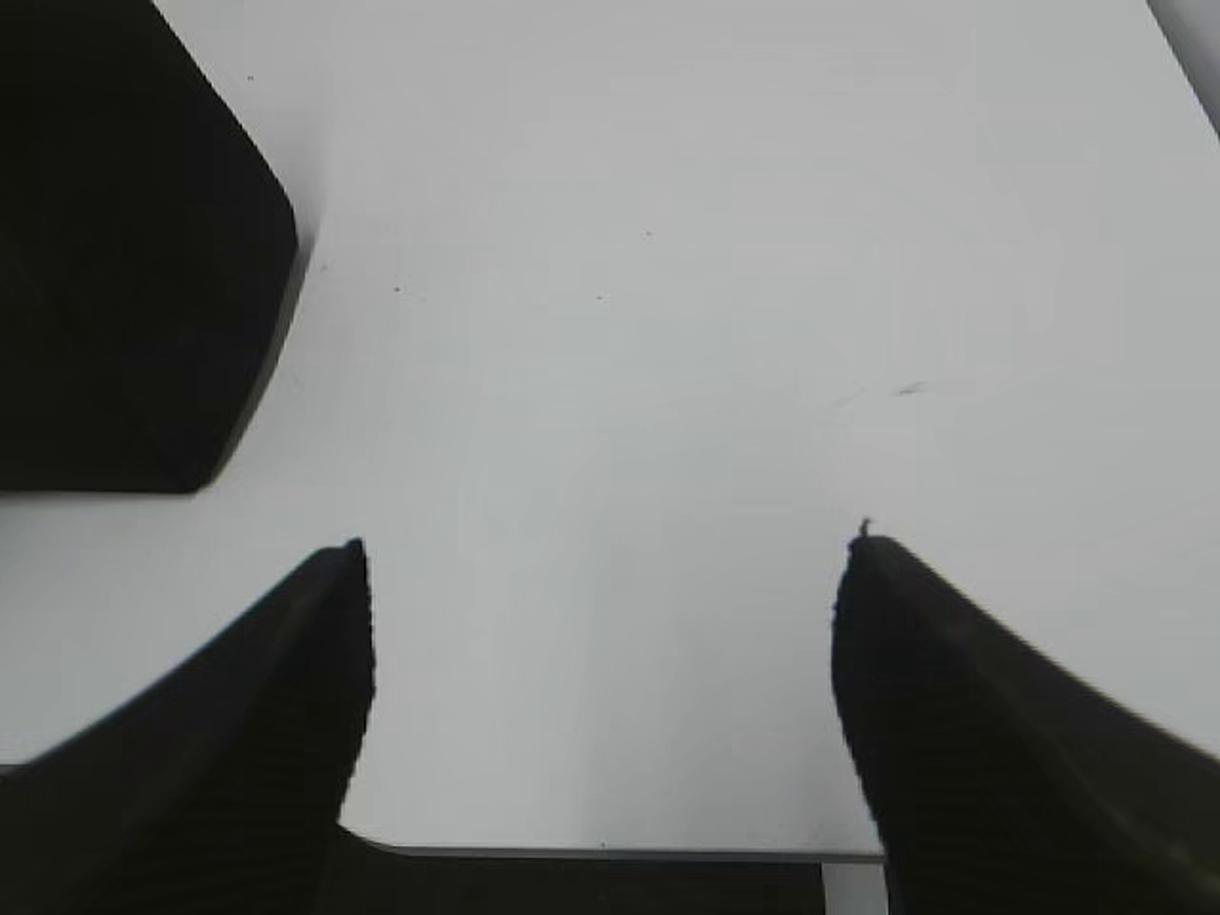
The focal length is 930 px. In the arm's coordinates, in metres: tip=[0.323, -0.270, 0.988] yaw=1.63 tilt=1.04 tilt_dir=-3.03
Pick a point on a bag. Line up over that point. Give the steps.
Bag: pixel (117, 246)
Where the gripper would land: (647, 893)
Offset right in the picture ≈ -0.174 m
Offset up in the picture ≈ 0.193 m
Picture right, in the arm's axes = (cos(yaw), sin(yaw)) = (cos(1.63), sin(1.63)) = (-0.059, 0.998)
Picture up, in the arm's axes = (-sin(yaw), cos(yaw)) = (-0.998, -0.059)
Move = offset right × picture right + offset up × picture up = -0.174 × (-0.059, 0.998) + 0.193 × (-0.998, -0.059) = (-0.182, -0.185) m
New position = tip + move = (0.323, -0.270) + (-0.182, -0.185) = (0.141, -0.455) m
Distance to move = √((-0.182)² + (-0.185)²) = 0.260 m
Lined up to begin with (within 0.02 m)? 0.260 ≥ 0.02, so no
